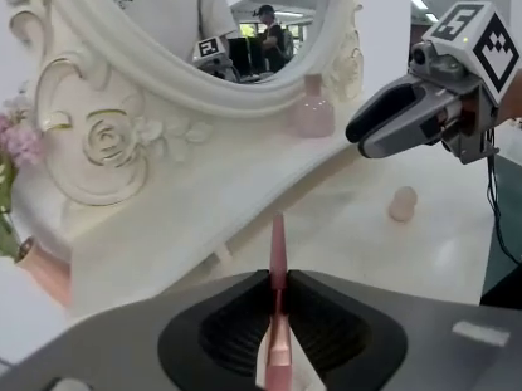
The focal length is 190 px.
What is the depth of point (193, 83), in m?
0.202
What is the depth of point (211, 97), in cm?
22.7
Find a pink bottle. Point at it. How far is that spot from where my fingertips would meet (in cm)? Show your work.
Where the fingertips would meet: pixel (288, 270), depth: about 11.0 cm
Pink bottle: pixel (313, 111), depth: about 31.1 cm
Ahead = object depth - fingertip depth = 31.1 - 11.0 = 20.1 cm
Right of the fingertips: about 5.7 cm
Down from the fingertips: about -17.7 cm
Straight-line distance = sqrt(ahead^2 + right^2 + down^2) = sqrt(20.1^2 + 5.7^2 + (-17.7)^2) = 27.4 cm
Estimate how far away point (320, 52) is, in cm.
32.8
